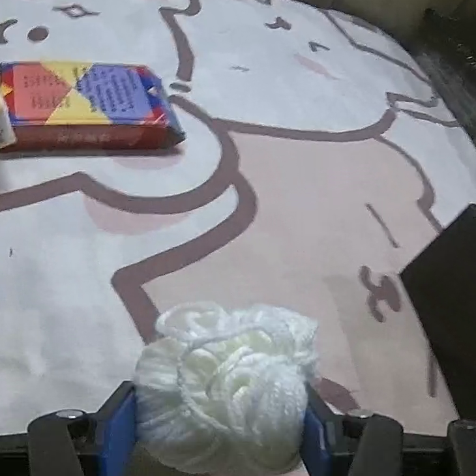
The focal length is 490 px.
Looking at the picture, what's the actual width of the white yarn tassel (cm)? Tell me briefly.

Somewhere near 4.8 cm.

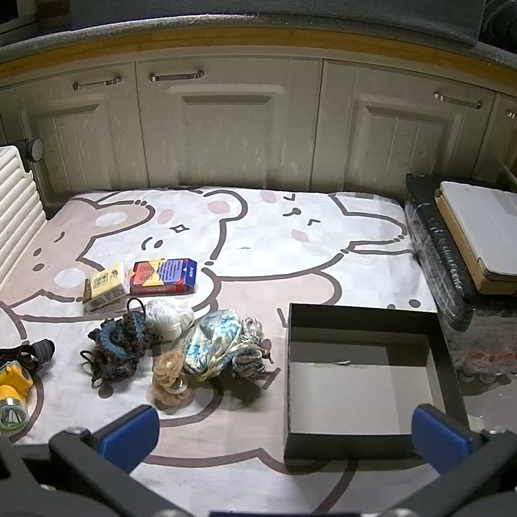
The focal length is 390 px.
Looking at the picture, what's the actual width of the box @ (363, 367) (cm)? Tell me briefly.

Somewhere near 20.8 cm.

